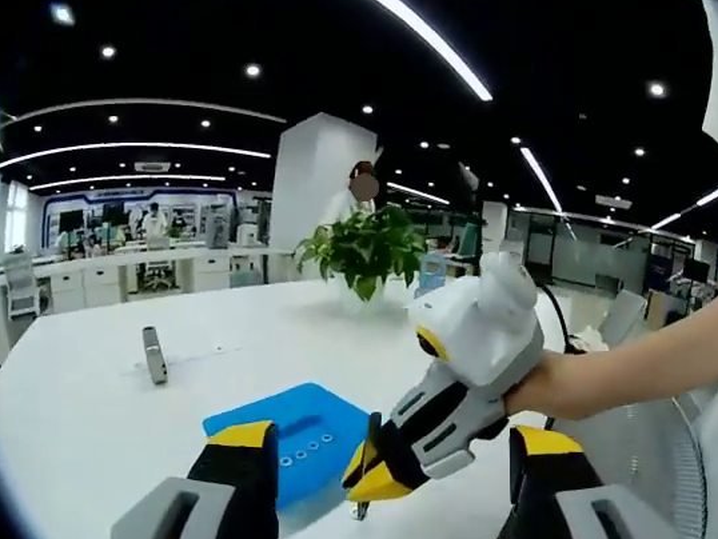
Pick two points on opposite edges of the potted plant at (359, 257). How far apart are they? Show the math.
Actual size ≈ 32.5 cm
Edge pixels: (321, 271), (421, 235)
Size in pixels = √((421 − 321)² + (271 − 235)²) = 106 px
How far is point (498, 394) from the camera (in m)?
0.15
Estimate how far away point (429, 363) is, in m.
0.57
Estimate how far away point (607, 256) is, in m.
4.22
